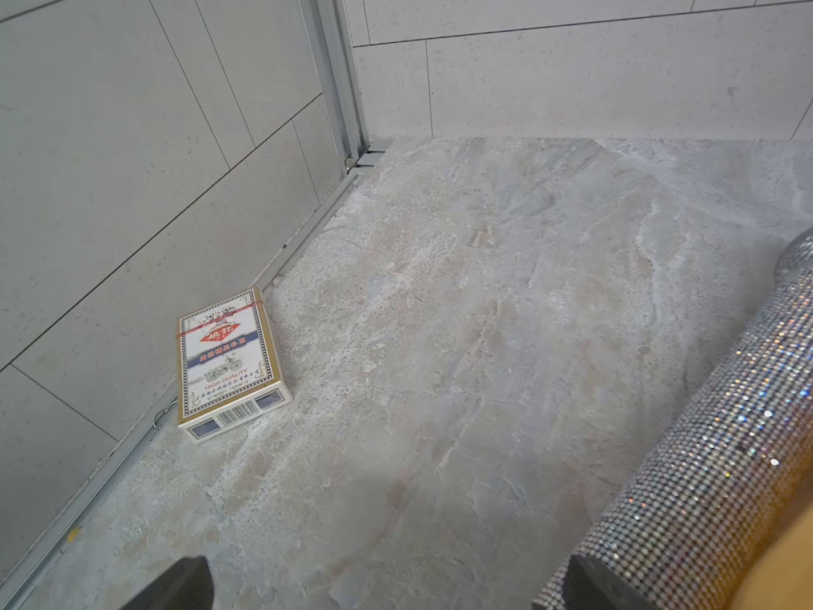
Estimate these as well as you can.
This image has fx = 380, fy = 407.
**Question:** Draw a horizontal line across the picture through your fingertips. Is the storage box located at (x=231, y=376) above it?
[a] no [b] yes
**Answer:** b

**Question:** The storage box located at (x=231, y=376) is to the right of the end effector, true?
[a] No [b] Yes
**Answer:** a

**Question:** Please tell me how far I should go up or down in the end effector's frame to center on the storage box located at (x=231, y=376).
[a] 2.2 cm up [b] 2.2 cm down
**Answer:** b

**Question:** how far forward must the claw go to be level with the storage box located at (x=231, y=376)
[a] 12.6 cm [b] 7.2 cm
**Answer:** a

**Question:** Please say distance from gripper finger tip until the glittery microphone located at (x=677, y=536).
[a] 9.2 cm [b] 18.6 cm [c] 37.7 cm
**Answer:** a

